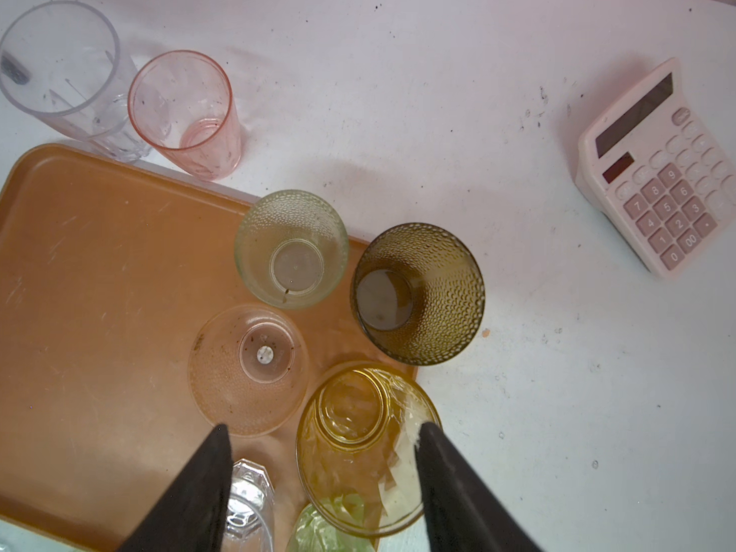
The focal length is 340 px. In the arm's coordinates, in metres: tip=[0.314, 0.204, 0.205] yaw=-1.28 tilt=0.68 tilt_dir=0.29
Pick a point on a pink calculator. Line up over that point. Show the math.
Pink calculator: at (662, 170)
Spot straight below the gripper: (315, 366)
Gap right in the picture ≈ 0.301 m
Gap up in the picture ≈ 0.152 m
Picture right, in the arm's axes = (cos(yaw), sin(yaw)) = (cos(-1.28), sin(-1.28)) = (0.287, -0.958)
Picture up, in the arm's axes = (-sin(yaw), cos(yaw)) = (0.958, 0.287)
Move = gap right × picture right + gap up × picture up = 0.301 × (0.287, -0.958) + 0.152 × (0.958, 0.287) = (0.232, -0.245) m
Target = tip + move = (0.314, 0.204) + (0.232, -0.245) = (0.546, -0.041) m
Length of the move = √(0.232² + (-0.245)²) = 0.337 m
Lined up to begin with (within 0.02 m)? 0.337 ≥ 0.02, so no
